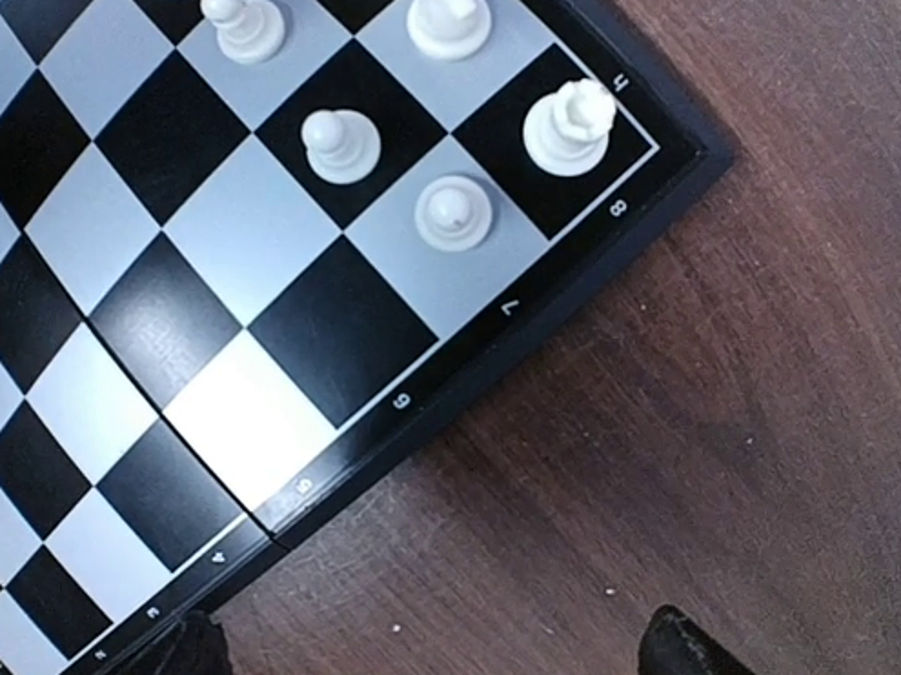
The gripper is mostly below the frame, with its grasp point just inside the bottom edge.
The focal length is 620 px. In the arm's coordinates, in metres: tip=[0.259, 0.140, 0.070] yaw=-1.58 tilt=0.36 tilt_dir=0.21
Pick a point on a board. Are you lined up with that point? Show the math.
Board: at (142, 344)
Where the gripper would land: (450, 515)
Gap right in the image ≈ -0.073 m
Gap up in the image ≈ 0.046 m
Image right, in the arm's axes = (cos(yaw), sin(yaw)) = (cos(-1.58), sin(-1.58)) = (-0.009, -1.000)
Image up, in the arm's axes = (-sin(yaw), cos(yaw)) = (1.000, -0.009)
Move = gap right · image right + gap up · image up = -0.073 · (-0.009, -1.000) + 0.046 · (1.000, -0.009) = (0.047, 0.073) m
Target = tip + move = (0.259, 0.140) + (0.047, 0.073) = (0.306, 0.213) m
Distance to move = √(0.047² + 0.073²) = 0.087 m
Lined up (within 0.02 m)? 0.087 ≥ 0.02, so no
